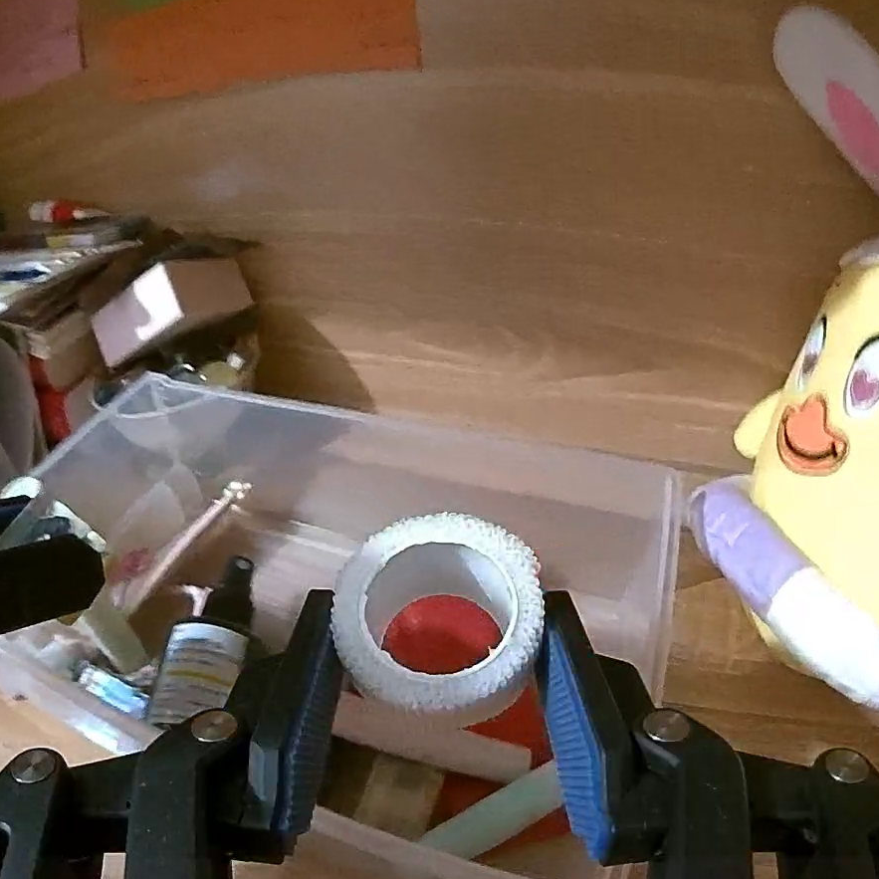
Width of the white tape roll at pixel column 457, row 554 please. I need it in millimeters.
Around 38 millimeters across.
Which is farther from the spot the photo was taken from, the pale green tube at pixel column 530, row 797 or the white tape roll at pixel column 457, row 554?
The pale green tube is the more distant one.
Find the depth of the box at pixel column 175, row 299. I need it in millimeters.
300 millimeters or so.
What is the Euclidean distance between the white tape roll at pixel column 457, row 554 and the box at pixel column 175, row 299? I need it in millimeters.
approx 254 millimeters
